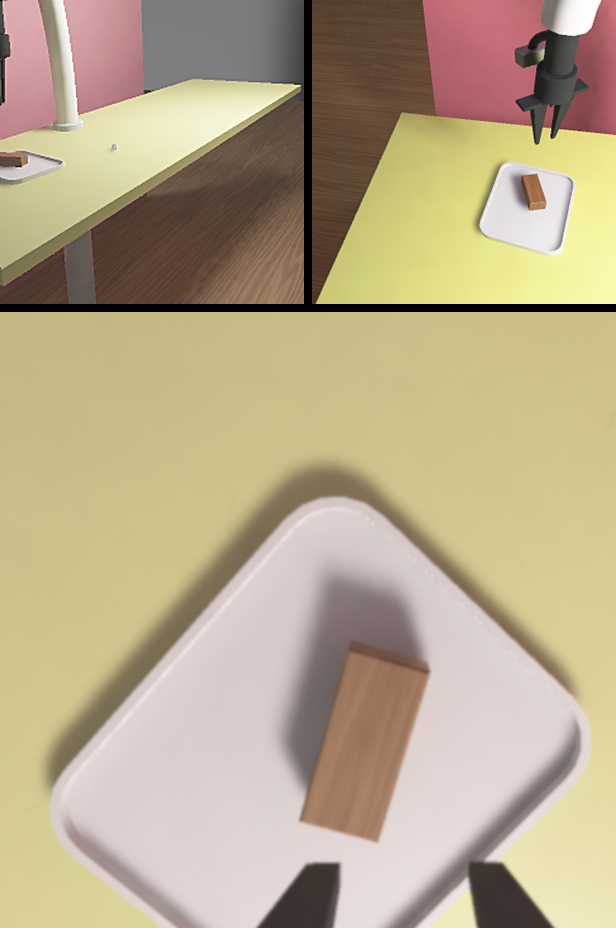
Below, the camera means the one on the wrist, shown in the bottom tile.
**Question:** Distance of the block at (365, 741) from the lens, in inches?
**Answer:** 9.2 inches

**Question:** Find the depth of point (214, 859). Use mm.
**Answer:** 271 millimeters

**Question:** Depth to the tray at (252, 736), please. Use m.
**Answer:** 0.265 meters

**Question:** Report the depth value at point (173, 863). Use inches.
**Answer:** 10.8 inches

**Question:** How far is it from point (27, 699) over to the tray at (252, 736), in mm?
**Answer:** 90 millimeters

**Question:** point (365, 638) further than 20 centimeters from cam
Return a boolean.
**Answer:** true

